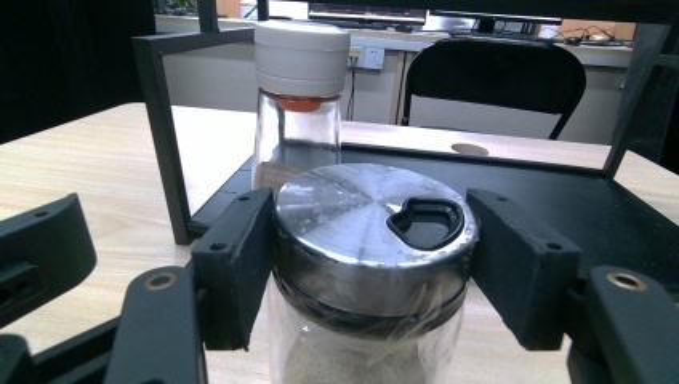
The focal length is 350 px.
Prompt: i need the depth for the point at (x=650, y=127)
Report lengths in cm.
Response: Around 124.4 cm.

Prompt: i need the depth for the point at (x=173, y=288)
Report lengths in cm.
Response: Around 6.2 cm.

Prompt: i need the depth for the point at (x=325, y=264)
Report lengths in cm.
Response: Around 7.6 cm.

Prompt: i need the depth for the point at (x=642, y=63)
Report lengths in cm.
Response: Around 127.0 cm.

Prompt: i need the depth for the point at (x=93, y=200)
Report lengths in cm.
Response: Around 36.2 cm.

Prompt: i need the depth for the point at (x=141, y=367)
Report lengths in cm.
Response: Around 4.7 cm.

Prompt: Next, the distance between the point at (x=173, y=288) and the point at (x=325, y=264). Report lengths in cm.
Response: Around 3.0 cm.

